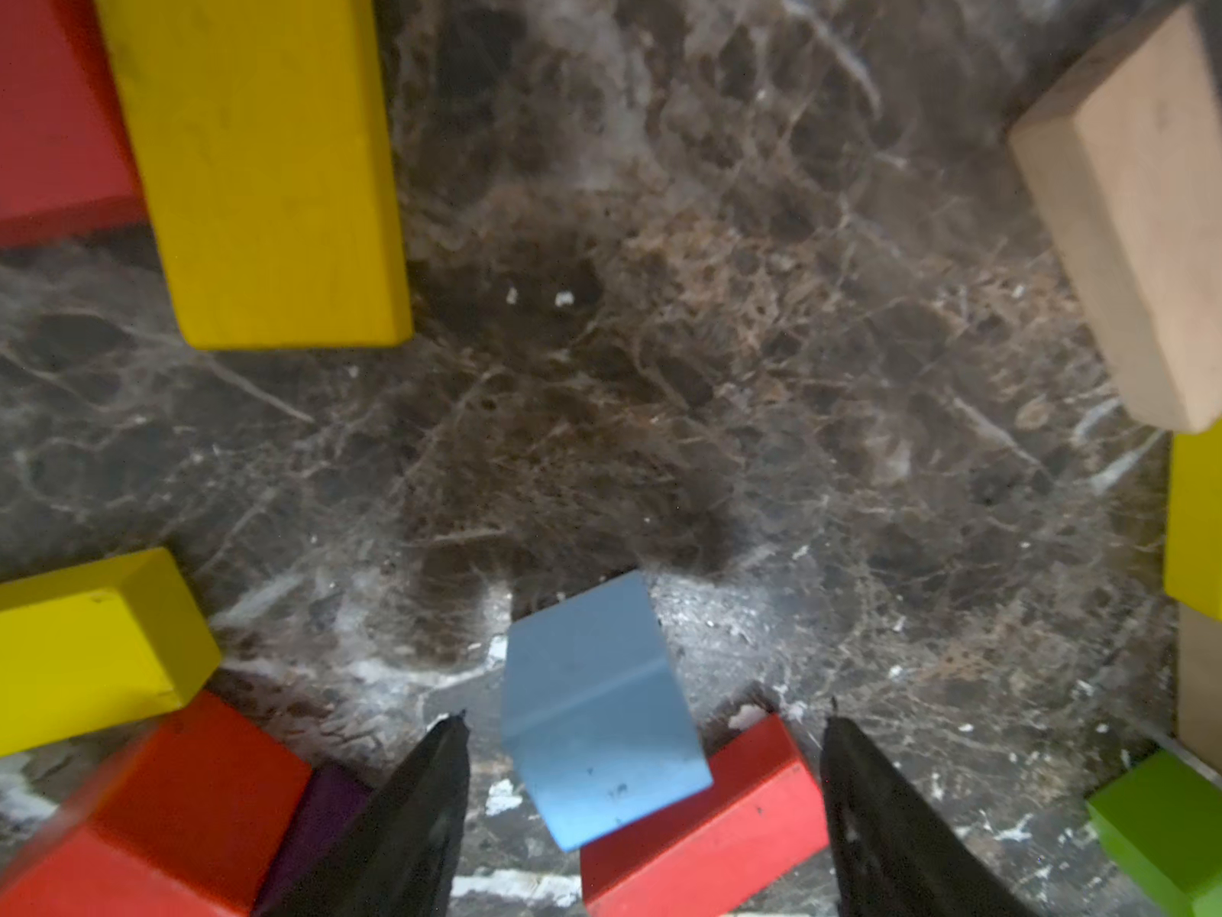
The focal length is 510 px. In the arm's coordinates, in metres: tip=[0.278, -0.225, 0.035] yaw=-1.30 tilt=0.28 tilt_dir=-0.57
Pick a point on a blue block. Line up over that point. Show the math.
Blue block: at (604, 746)
Where the gripper would land: (643, 747)
Offset right in the picture ≈ -0.008 m
Offset up in the picture ≈ 0.007 m
Picture right, in the arm's axes = (cos(yaw), sin(yaw)) = (cos(-1.30), sin(-1.30)) = (0.267, -0.964)
Picture up, in the arm's axes = (-sin(yaw), cos(yaw)) = (0.964, 0.267)
Move = offset right × picture right + offset up × picture up = -0.008 × (0.267, -0.964) + 0.007 × (0.964, 0.267) = (0.005, 0.010) m
New position = tip + move = (0.278, -0.225) + (0.005, 0.010) = (0.283, -0.215) m
Distance to move = √(0.005² + 0.010²) = 0.011 m
Lined up already (within 0.02 m)? 0.011 < 0.02, so yes
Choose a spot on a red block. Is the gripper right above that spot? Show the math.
Red block: at (685, 864)
Where the gripper would land: (643, 747)
Offset right in the picture ≈ 0.011 m
Offset up in the picture ≈ -0.045 m
Picture right, in the arm's axes = (cos(yaw), sin(yaw)) = (cos(-1.30), sin(-1.30)) = (0.267, -0.964)
Picture up, in the arm's axes = (-sin(yaw), cos(yaw)) = (0.964, 0.267)
Move = offset right × picture right + offset up × picture up = 0.011 × (0.267, -0.964) + (-0.045) × (0.964, 0.267) = (-0.040, -0.023) m
New position = tip + move = (0.278, -0.225) + (-0.040, -0.023) = (0.238, -0.248) m
Distance to move = √((-0.040)² + (-0.023)²) = 0.046 m
Lined up (within 0.02 m)? 0.046 ≥ 0.02, so no
